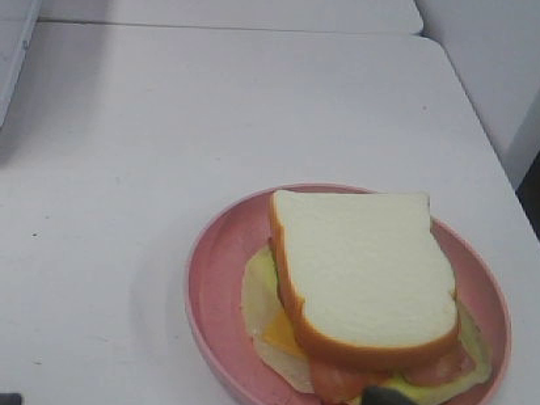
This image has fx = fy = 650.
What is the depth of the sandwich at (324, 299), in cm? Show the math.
Actual size ≈ 13.1 cm
Edge pixels: (241, 303), (457, 295)
Apparent size = √((457 - 241)² + (303 - 295)²) = 216 px
Distance = focal length × actual size / apparent size = 650 × 13.1 / 216 = 39.4 cm
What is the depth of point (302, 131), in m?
0.574
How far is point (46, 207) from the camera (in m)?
0.500
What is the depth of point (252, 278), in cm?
43.8
